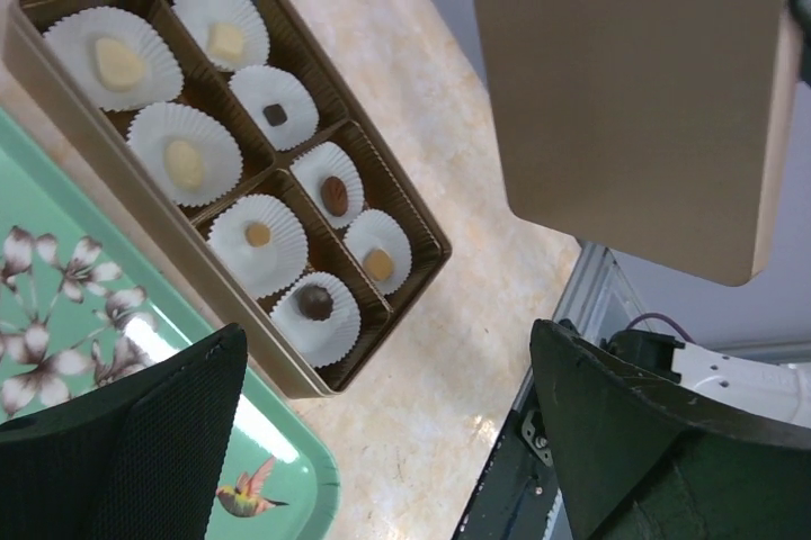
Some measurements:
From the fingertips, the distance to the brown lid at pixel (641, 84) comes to 21cm.
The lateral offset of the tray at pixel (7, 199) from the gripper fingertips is 23cm left.
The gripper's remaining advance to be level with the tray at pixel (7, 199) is 14cm.
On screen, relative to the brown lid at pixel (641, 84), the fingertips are lower.
